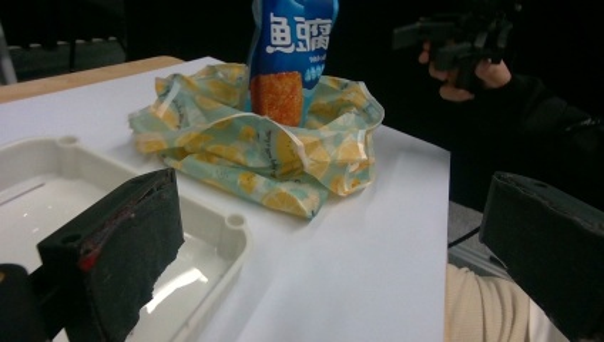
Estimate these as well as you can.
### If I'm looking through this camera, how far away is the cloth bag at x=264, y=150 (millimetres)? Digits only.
308

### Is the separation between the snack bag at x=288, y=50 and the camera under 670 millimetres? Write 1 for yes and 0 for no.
1

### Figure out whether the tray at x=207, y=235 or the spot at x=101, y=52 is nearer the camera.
tray at x=207, y=235

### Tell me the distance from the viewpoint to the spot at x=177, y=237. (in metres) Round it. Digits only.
0.09

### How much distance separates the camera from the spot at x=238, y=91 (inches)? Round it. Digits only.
18

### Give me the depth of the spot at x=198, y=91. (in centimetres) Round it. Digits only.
41

